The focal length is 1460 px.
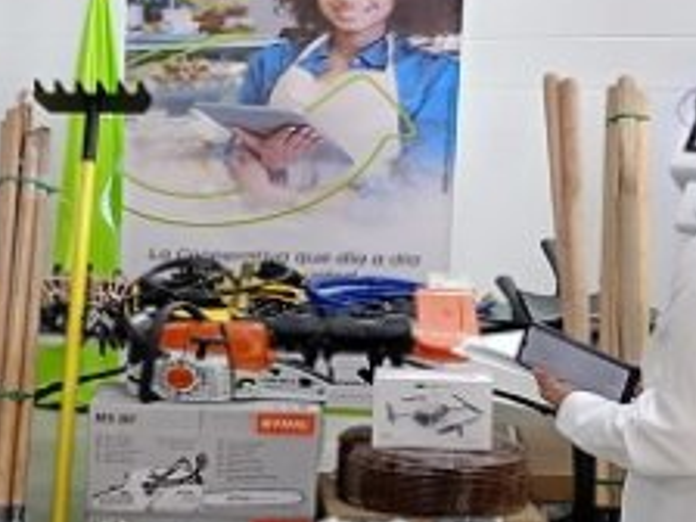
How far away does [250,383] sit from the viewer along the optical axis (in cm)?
390

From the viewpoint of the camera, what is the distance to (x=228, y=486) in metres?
3.78

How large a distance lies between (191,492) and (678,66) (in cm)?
318

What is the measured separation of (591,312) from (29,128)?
1828 mm

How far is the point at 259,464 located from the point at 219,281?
90cm

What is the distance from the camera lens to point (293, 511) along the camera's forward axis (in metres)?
3.80

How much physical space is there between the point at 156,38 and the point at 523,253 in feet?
6.47

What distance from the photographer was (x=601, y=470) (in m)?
4.07

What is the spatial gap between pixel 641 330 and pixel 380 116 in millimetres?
2357

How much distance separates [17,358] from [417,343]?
1.07 metres

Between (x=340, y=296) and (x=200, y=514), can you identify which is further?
(x=340, y=296)

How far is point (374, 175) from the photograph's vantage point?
6.17 metres

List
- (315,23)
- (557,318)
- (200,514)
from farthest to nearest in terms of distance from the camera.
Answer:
(315,23) > (557,318) > (200,514)

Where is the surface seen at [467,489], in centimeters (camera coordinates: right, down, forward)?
(29, 57, 376)

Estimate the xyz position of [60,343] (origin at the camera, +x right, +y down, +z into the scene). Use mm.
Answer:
(-836, 242, 4187)

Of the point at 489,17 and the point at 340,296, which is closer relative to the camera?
the point at 340,296

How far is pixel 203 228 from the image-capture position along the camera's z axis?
6114 millimetres

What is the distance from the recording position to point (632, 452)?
6.36ft

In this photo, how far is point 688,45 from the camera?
19.8ft

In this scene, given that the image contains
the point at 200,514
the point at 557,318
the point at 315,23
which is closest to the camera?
the point at 200,514

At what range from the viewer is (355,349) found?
3.89m

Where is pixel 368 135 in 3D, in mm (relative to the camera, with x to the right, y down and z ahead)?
(70, -520, 6146)
